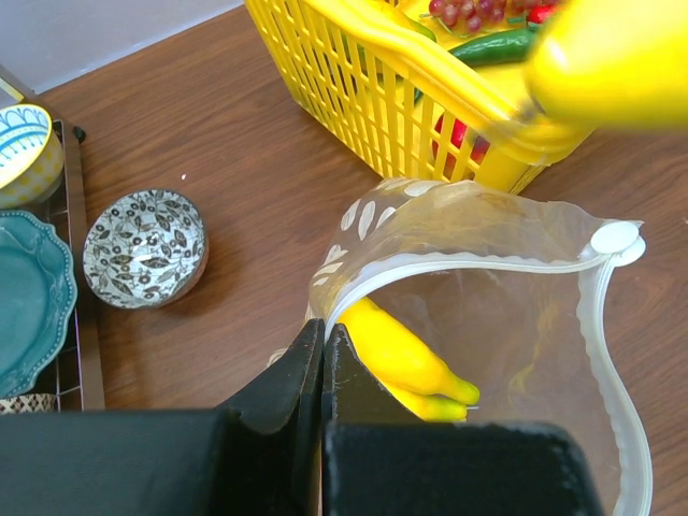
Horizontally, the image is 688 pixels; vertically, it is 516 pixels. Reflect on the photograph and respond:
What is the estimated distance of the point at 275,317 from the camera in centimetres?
40.5

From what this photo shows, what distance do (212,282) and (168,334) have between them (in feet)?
0.216

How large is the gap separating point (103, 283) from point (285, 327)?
17.2cm

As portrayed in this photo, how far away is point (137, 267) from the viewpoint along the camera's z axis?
419 mm

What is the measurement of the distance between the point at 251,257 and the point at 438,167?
0.222 meters

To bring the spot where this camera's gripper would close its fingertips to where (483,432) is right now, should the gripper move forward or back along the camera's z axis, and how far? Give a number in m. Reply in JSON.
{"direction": "back", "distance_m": 0.113}

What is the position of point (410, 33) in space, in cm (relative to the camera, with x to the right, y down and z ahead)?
(2.7, -10.5, 19.2)

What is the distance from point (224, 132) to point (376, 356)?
1.147 feet

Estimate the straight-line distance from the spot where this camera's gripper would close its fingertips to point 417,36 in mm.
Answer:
140

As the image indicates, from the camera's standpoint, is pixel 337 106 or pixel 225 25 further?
pixel 225 25

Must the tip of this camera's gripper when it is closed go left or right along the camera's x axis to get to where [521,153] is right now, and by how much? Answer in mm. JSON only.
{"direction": "right", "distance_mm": 84}

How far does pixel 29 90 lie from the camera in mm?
435

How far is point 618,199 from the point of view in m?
0.410

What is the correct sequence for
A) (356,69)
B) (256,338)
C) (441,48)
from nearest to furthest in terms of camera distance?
(441,48) < (356,69) < (256,338)

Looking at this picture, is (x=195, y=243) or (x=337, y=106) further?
(x=195, y=243)

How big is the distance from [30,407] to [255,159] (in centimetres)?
30.0

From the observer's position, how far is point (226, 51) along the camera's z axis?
0.513 meters

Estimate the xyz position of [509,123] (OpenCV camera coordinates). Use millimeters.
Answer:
(67, -58, 175)

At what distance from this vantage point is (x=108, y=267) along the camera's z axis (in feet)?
1.306

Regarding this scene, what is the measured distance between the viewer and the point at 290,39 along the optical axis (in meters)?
0.330

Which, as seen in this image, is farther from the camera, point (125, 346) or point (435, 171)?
point (125, 346)

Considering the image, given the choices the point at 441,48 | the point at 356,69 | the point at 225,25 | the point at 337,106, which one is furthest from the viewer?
the point at 225,25

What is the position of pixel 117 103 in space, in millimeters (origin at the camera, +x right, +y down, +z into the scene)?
(-284, -192, 505)

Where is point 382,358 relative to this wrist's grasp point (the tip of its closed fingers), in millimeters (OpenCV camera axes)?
(26, 31, 90)

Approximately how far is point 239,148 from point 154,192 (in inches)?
4.42

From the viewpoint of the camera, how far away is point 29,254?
390 mm

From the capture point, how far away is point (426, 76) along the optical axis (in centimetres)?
19.4
